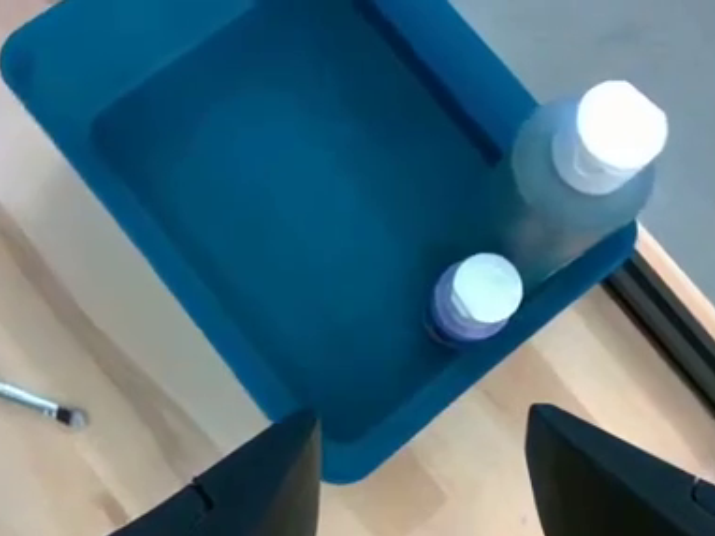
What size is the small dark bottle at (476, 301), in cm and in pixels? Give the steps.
Physical size ≈ 3.6 cm
Opposite edges: (476, 253), (476, 340)
Apparent size = 340 - 253 = 87 px
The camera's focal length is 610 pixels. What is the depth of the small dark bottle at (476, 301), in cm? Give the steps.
Distance from the camera = focal length * physical size / apparent size = 610 * 3.6 / 87 = 25.2 cm
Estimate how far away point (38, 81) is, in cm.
29.0
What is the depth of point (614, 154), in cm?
17.4
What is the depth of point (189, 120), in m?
0.340
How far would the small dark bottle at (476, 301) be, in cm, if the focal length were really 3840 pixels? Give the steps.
Distance from the camera = focal length * physical size / apparent size = 3840 * 3.6 / 87 = 158.9 cm
